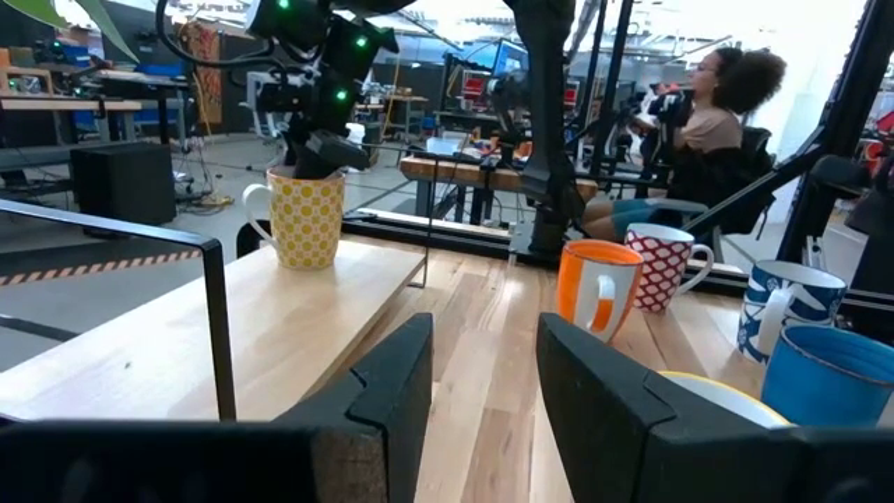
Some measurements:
Which way is the yellow mug at x=305, y=200, left or right of the gripper jaws? -> left
Measure the sideways offset of the blue mug at x=830, y=370 from the jaws. -> 0.247 m right
Q: lateral offset of the orange-patterned mug at x=601, y=270 from the end effector's fingertips. -> 0.144 m right
How much further along its pointing direction must the tool tip go to reach the level of the yellow mug at x=305, y=200? -> 0.396 m
According to the camera on the gripper, do we move up or down to point at the blue mug at x=830, y=370? -> down
